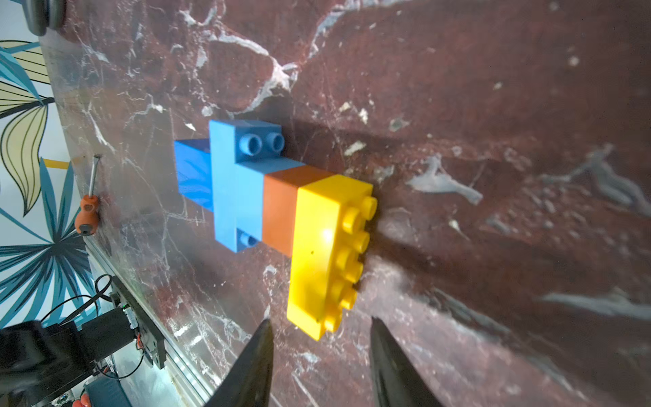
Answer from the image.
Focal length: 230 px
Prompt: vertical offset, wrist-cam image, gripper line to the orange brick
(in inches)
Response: That's 2.0 in up, gripper frame.

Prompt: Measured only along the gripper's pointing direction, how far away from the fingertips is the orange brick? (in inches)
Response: The orange brick is 1.0 in ahead.

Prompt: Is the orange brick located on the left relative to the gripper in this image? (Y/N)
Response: Y

